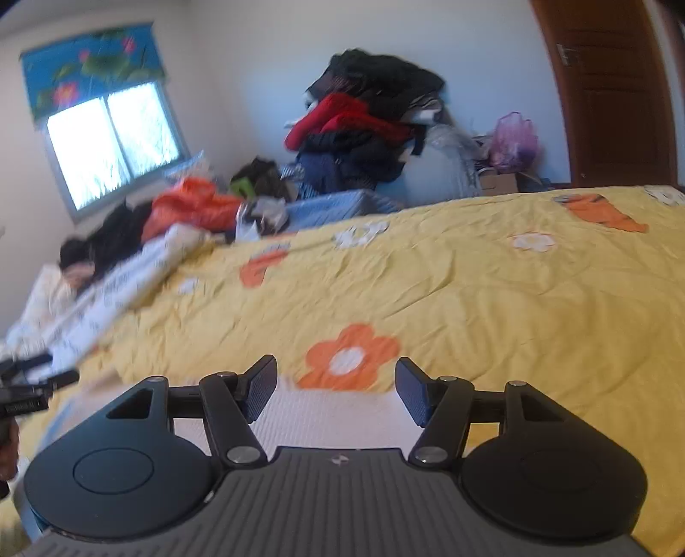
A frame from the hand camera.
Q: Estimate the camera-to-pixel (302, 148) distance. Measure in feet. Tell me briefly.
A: Somewhere near 5.4 ft.
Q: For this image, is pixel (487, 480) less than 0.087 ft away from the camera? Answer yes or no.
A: no
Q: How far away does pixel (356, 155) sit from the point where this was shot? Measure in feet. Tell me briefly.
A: Pixel (356, 155) sits about 4.8 ft away.
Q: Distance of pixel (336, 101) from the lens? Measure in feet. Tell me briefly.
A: I'd estimate 4.6 ft.
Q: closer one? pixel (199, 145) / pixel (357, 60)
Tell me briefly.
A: The closer one is pixel (357, 60).
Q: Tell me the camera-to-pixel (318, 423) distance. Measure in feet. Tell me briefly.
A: About 0.7 ft from the camera.
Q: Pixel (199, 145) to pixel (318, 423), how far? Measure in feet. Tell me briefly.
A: My estimate is 9.1 ft.
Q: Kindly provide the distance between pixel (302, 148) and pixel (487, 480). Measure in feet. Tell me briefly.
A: ~5.9 ft
